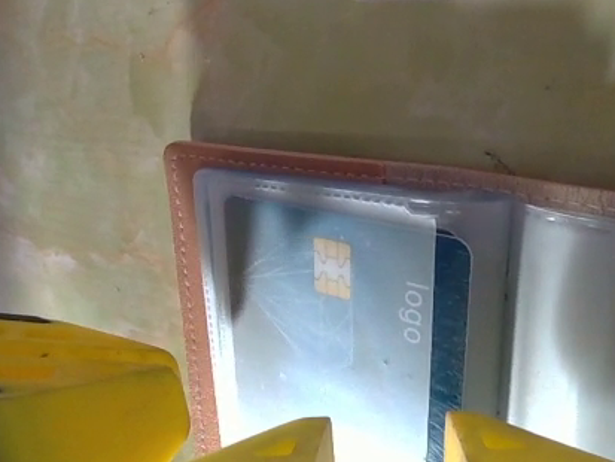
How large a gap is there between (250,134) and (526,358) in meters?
0.07

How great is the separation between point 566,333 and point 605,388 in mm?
10

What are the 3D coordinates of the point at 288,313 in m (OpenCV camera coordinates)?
(-0.004, 0.016, 0.117)

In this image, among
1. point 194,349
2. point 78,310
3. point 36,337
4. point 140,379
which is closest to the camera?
point 140,379

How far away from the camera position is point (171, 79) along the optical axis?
141 mm

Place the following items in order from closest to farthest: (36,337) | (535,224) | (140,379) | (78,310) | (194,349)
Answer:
(535,224) < (140,379) < (36,337) < (194,349) < (78,310)

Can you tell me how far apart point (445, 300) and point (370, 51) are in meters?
0.05

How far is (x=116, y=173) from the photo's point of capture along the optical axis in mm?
164

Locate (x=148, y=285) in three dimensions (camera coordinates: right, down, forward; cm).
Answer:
(-4.4, 1.5, 16.8)

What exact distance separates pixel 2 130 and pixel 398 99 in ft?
0.48

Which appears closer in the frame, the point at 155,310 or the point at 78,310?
the point at 155,310

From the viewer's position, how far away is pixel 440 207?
92 mm

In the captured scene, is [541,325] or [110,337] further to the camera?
[110,337]

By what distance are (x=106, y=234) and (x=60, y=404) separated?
8.6cm

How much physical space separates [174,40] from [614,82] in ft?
0.32

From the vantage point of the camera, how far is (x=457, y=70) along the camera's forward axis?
0.10 m

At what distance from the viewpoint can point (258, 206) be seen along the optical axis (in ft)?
0.38

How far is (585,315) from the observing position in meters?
0.09

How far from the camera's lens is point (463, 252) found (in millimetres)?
90

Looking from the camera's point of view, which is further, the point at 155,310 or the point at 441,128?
the point at 155,310

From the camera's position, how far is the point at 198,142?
14.0cm

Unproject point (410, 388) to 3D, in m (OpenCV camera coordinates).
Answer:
(0.018, 0.028, 0.102)

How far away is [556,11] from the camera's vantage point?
8.3 cm
